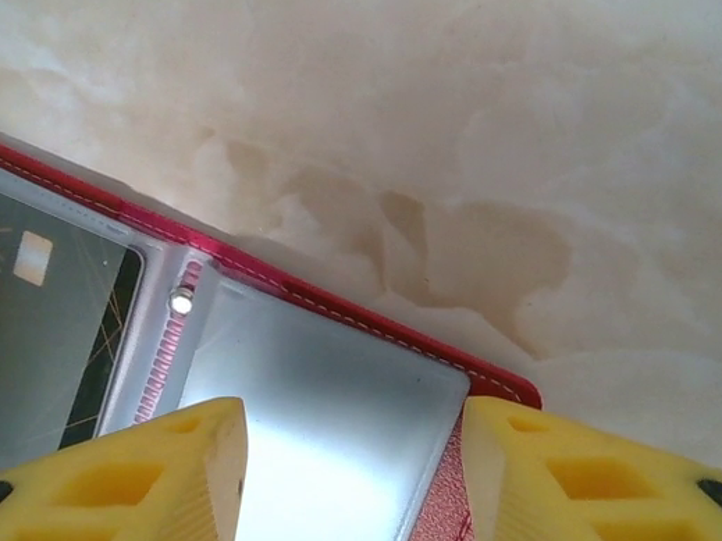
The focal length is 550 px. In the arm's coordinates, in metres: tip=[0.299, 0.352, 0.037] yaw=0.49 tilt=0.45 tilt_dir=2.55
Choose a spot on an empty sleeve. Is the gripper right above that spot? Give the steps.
Empty sleeve: at (324, 422)
Going straight down, the gripper lands at: (377, 377)
Offset right in the picture ≈ -0.011 m
Offset up in the picture ≈ -0.011 m
Picture right, in the arm's axes = (cos(yaw), sin(yaw)) = (cos(0.49), sin(0.49)) = (0.882, 0.471)
Picture up, in the arm's axes = (-sin(yaw), cos(yaw)) = (-0.471, 0.882)
Move = offset right · picture right + offset up · picture up = -0.011 · (0.882, 0.471) + (-0.011) · (-0.471, 0.882) = (-0.005, -0.015) m
Goal = tip + move = (0.299, 0.352) + (-0.005, -0.015) = (0.294, 0.337) m
Distance to move = √((-0.005)² + (-0.015)²) = 0.016 m
Lined up (within 0.02 m)? 0.016 < 0.02, so yes
